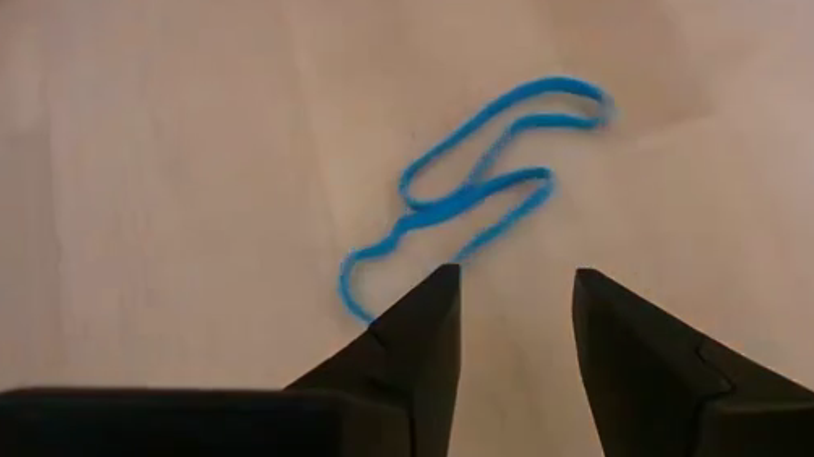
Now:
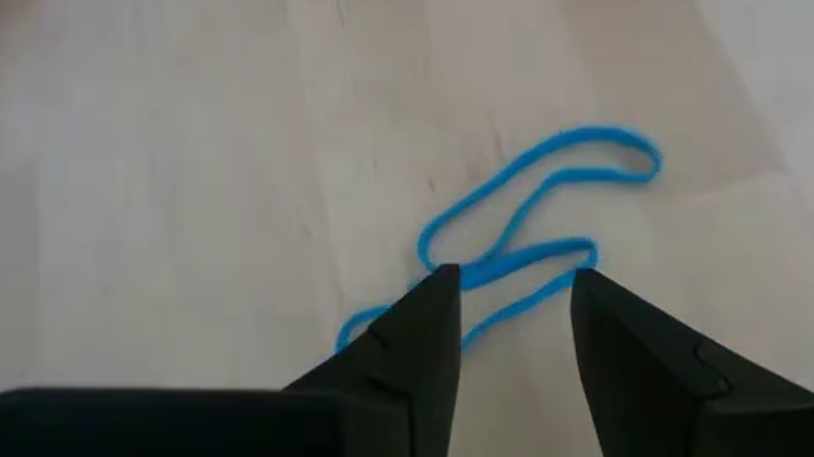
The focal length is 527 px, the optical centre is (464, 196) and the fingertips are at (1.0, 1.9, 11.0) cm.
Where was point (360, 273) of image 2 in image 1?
[349, 208]
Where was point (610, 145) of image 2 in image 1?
[568, 95]
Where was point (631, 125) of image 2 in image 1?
[585, 77]
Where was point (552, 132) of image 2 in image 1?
[516, 83]
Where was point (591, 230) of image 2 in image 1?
[550, 164]
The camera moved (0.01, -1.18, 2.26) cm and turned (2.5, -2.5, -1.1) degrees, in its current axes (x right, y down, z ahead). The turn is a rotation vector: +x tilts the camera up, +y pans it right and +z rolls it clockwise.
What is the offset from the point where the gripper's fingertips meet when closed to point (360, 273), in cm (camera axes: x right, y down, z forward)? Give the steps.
In image 1: (349, 208)
Lens distortion: small
With the camera's turn undone = (349, 208) rotated by (-2.5, 2.5, 1.1) degrees = (372, 229)
Shift in y = 229 - 273 = -44 px
Pixels from centre = 229 - 196 = 33 px
Depth = (focal length * move down - pixels from centre * move ahead) / shift = (527 * (-1.18) - 33 * 2.26) / (-44) = (-621.86 - 74.58) / (-44) = -696.44 / (-44) = 15.8 cm
Right of the camera = (x - centre x) * depth / focal length = (360 - 464) * 15.8 / 527 = -3.1 cm
Down from the camera = (y - centre y) * depth / focal length = (273 - 196) * 15.8 / 527 = 2.3 cm
From the fingertips = (right, down, depth) - fingertips = (-3.1, 2.3, 15.8) - (1.0, 1.9, 11.0) = (-4.1, 0.4, 4.8) cm
Would closing now pinch that exact spot? no
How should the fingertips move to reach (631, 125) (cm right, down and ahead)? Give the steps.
In image 1: (585, 77)
Lens distortion: small
With the camera's turn undone = (585, 77) rotated by (-2.5, 2.5, 1.1) degrees = (610, 102)
Shift in y = 102 - 125 = -23 px
Pixels from centre = 102 - 196 = -94 px
Depth = (focal length * move down - pixels from centre * move ahead) / shift = (527 * (-1.18) - (-94) * 2.26) / (-23) = (-621.86 - (-212.44)) / (-23) = -409.42 / (-23) = 17.8 cm
Right of the camera = (x - centre x) * depth / focal length = (631 - 464) * 17.8 / 527 = 5.6 cm
Down from the camera = (y - centre y) * depth / focal length = (125 - 196) * 17.8 / 527 = -2.4 cm
From the fingertips = (right, down, depth) - fingertips = (5.6, -2.4, 17.8) - (1.0, 1.9, 11.0) = (4.6, -4.3, 6.8) cm
Would closing now pinch that exact spot? no
